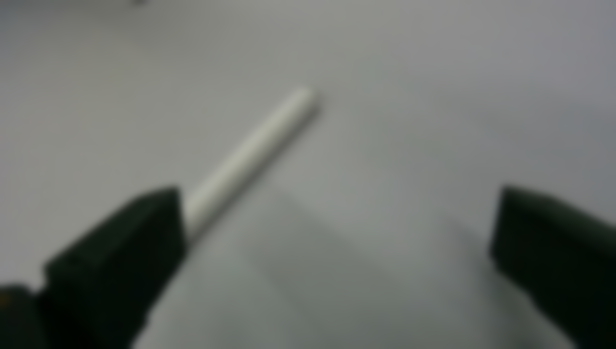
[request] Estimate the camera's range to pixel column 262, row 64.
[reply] 16.8 cm
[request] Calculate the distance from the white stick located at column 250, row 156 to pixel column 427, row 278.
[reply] 8.3 cm
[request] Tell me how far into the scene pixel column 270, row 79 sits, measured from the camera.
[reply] 16.1 cm
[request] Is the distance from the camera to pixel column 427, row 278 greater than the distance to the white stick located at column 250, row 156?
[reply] no
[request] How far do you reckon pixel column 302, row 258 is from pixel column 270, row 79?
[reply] 9.3 cm
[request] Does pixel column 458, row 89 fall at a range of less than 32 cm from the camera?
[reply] yes
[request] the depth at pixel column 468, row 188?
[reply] 11.7 cm
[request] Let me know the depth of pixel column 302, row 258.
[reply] 11.5 cm
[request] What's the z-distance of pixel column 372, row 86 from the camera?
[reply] 14.8 cm
